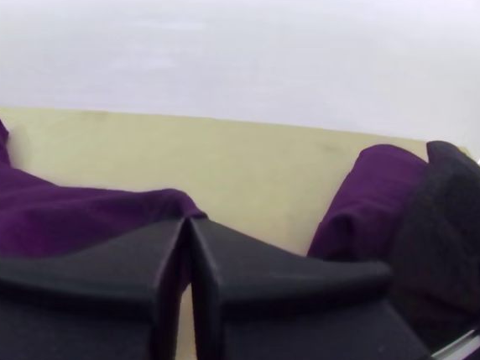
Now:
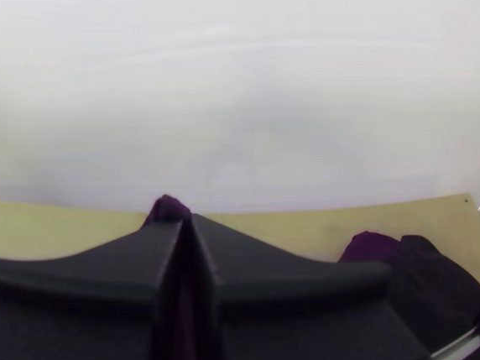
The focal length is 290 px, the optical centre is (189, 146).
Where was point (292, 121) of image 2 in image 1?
[282, 28]
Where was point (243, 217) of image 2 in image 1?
[218, 122]
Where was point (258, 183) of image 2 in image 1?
[231, 106]
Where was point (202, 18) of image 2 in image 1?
out of view
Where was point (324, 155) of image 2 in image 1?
[311, 80]
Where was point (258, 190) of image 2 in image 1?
[229, 116]
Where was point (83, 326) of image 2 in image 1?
on the gripper
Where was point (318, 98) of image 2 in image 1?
[314, 7]
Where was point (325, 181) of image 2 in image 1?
[307, 116]
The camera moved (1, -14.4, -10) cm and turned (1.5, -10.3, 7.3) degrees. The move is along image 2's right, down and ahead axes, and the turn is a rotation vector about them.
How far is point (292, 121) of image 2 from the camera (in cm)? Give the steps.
In image 1: (282, 28)
Lens distortion: too large to triangulate
Depth by eye ≈ 46.6 cm
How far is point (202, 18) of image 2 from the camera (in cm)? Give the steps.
In image 1: out of view, so can't triangulate
Depth by eye ≈ 38.2 cm
